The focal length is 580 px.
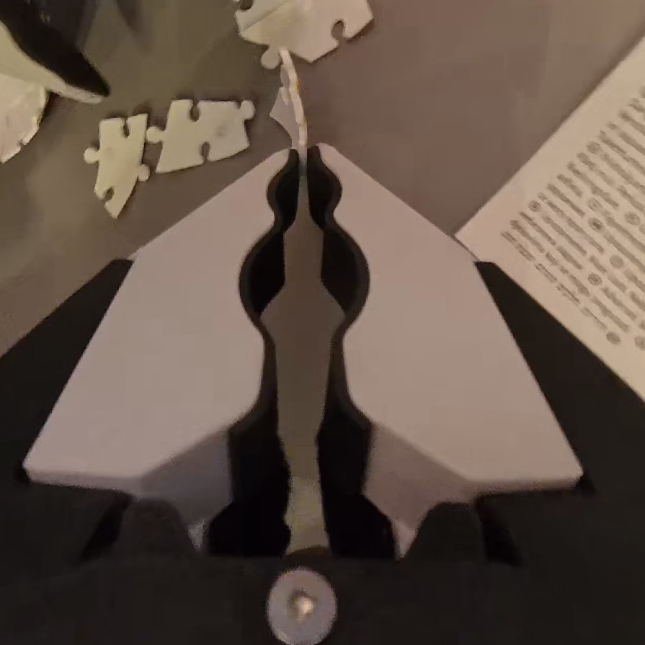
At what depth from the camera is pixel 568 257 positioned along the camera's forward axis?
14.0 centimetres

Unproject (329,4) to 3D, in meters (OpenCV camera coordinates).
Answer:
(0.002, -0.093, 0.154)

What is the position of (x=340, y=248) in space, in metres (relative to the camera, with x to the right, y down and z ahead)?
(0.003, -0.014, 0.101)

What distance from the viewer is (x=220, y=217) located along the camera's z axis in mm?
103

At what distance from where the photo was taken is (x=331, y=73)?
161 mm

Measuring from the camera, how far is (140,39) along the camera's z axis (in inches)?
7.68

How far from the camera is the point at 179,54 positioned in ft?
0.614

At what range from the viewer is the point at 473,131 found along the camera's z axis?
14.4 cm

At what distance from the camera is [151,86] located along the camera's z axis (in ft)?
0.645

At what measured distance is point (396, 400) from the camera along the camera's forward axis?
0.250ft

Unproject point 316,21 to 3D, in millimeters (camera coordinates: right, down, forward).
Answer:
(-2, -90, 157)

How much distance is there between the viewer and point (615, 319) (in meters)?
0.139
